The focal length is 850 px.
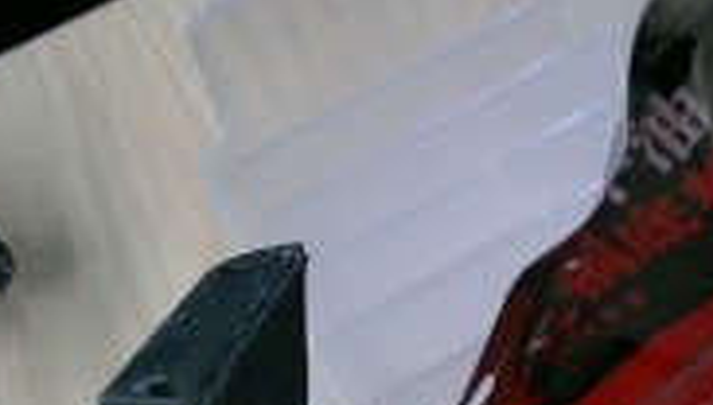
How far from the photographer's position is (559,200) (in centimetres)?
29.2

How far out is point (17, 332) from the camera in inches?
13.23

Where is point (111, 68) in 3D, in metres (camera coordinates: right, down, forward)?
(-0.121, -0.067, 0.445)

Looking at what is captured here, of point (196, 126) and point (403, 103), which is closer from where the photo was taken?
point (403, 103)

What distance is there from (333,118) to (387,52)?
0.042m

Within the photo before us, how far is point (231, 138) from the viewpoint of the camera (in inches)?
11.58

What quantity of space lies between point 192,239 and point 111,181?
0.209 ft

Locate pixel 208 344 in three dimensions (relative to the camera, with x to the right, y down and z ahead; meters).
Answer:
(-0.013, 0.013, 0.076)

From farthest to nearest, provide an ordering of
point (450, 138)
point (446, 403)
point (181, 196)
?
point (181, 196)
point (450, 138)
point (446, 403)

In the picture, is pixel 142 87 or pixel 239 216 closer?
pixel 239 216

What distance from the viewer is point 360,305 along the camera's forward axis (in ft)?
0.940

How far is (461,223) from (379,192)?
31 millimetres

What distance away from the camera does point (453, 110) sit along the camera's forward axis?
0.282 metres

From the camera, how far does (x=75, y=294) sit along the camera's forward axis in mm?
341

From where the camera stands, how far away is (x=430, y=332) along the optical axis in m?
0.274

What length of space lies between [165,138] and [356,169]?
138 millimetres

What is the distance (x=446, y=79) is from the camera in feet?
0.905
